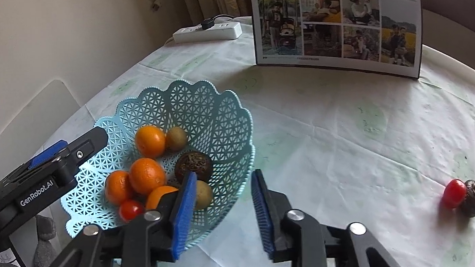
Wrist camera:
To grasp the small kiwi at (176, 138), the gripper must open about 1.0 inches.
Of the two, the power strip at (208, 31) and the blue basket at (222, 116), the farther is the power strip.
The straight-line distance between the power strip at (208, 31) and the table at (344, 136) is 15.6 inches.
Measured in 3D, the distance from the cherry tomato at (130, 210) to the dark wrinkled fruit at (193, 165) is 3.0 inches.
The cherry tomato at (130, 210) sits 6.9 inches from the camera.
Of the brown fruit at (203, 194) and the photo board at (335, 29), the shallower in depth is the brown fruit.
